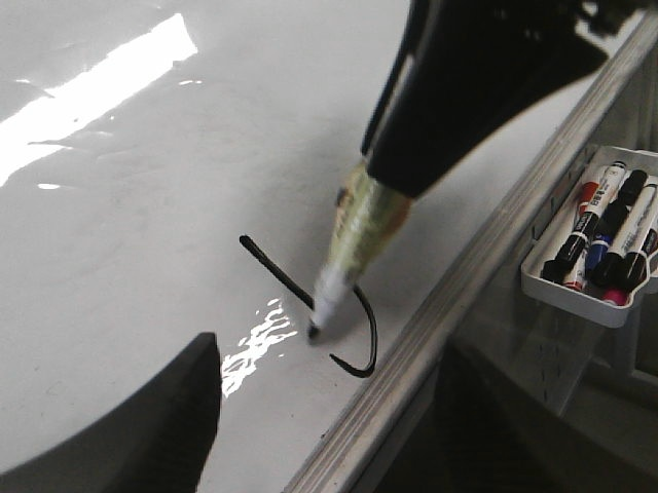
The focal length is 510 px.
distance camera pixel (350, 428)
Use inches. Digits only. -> 8
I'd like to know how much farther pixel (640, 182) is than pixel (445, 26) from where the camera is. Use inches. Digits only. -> 14
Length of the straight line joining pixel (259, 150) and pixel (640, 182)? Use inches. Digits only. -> 16
